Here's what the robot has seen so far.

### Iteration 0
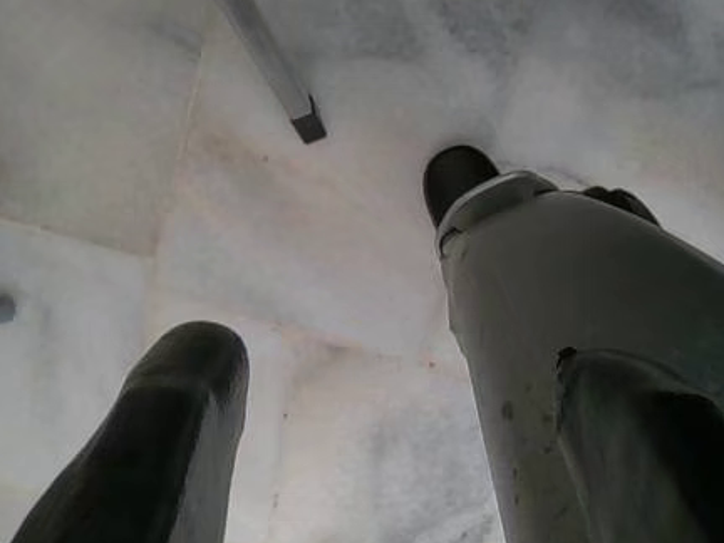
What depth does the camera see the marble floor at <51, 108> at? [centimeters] I'd estimate 63cm.
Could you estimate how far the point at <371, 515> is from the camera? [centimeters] It's roughly 68cm from the lens.
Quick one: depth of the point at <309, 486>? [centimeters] Depth: 68cm.

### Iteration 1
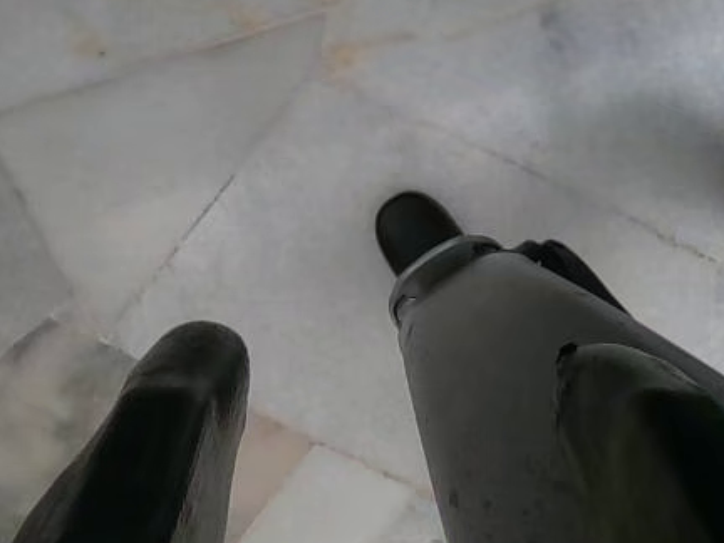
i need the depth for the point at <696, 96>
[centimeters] It's roughly 61cm from the lens.
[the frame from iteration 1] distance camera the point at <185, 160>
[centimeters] Its depth is about 63cm.
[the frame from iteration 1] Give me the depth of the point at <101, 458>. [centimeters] Looks like 6cm.
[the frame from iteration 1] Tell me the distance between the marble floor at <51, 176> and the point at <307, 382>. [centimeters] Around 32cm.
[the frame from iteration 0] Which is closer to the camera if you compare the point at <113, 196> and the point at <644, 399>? Closer: the point at <644, 399>
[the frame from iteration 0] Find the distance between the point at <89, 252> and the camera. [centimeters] It's 65cm away.
